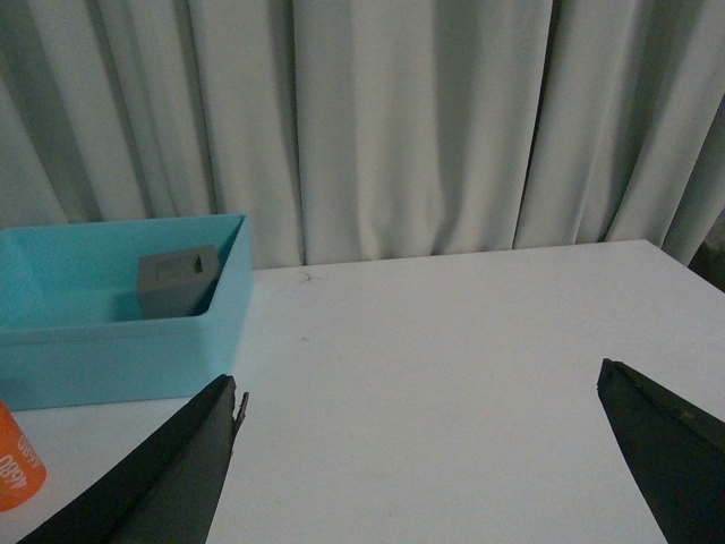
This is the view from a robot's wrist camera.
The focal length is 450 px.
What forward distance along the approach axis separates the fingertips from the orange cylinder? 15.8 cm
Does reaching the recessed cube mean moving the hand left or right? Left
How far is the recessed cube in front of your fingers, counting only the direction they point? 35.1 cm
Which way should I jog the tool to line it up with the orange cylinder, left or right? Left
